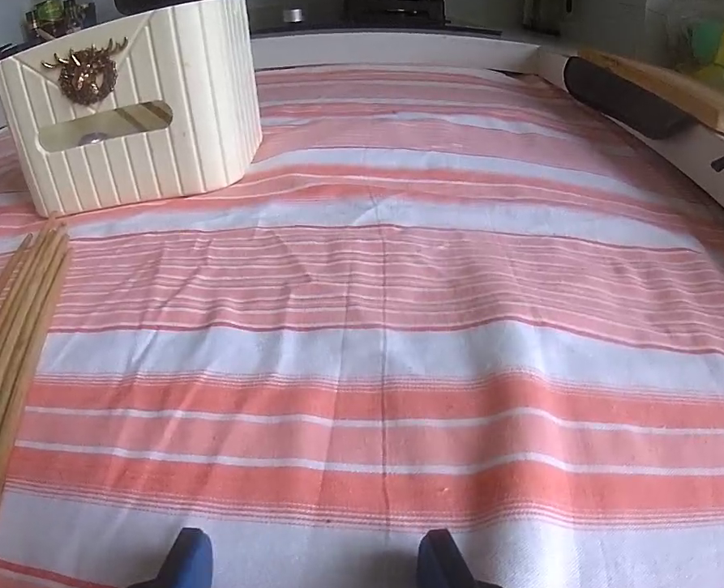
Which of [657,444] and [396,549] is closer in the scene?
[396,549]

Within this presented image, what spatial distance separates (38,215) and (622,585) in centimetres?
39.4

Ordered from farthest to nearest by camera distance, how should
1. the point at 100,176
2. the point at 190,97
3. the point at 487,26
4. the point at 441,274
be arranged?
1. the point at 487,26
2. the point at 100,176
3. the point at 190,97
4. the point at 441,274

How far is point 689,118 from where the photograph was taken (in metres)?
0.323

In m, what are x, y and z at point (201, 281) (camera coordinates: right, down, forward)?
(-0.072, -0.007, 0.219)

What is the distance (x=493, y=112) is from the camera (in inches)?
17.73

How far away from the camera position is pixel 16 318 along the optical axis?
7.83 inches

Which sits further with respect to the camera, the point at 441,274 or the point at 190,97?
the point at 190,97

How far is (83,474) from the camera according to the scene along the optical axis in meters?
0.133

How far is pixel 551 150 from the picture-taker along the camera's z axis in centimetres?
37.0

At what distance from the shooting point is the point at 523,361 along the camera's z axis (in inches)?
6.60

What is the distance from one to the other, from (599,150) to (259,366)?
364 mm

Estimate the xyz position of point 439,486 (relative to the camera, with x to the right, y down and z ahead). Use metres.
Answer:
(0.022, 0.053, 0.131)

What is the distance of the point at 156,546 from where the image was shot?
114mm

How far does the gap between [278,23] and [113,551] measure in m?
0.840

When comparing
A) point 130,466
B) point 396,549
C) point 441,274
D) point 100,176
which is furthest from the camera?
point 100,176

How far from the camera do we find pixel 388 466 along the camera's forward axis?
13.8 cm

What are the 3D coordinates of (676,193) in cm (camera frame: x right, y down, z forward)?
(24.3, -9.2, 32.8)

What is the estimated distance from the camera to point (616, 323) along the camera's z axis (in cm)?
19.4

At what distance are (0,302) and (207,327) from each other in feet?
0.436

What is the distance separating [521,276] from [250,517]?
15.5 cm

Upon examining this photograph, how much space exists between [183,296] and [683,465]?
0.207m

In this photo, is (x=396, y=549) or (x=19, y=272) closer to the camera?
(x=396, y=549)
